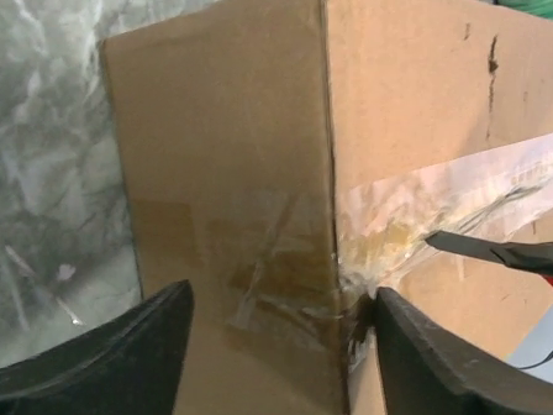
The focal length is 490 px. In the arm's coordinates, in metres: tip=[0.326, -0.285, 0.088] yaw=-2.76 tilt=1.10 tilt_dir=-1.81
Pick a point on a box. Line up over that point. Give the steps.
Box: pixel (338, 114)
Where the gripper would land: (280, 295)
Gap right in the image ≈ -0.009 m (measured in the arm's xy plane; from this camera angle, the point appears right of the landing spot)
Gap up in the image ≈ 0.050 m
Image right, in the arm's axes = (cos(yaw), sin(yaw)) = (cos(-2.76), sin(-2.76)) = (-0.928, -0.372)
Image up, in the arm's axes = (-sin(yaw), cos(yaw)) = (0.372, -0.928)
Move = gap right × image right + gap up × image up = -0.009 × (-0.928, -0.372) + 0.050 × (0.372, -0.928) = (0.027, -0.043) m
Goal = tip + move = (0.326, -0.285) + (0.027, -0.043) = (0.353, -0.328) m
Length of the move = √(0.027² + (-0.043)²) = 0.051 m
Lined up to begin with (within 0.02 m)? 0.051 ≥ 0.02, so no
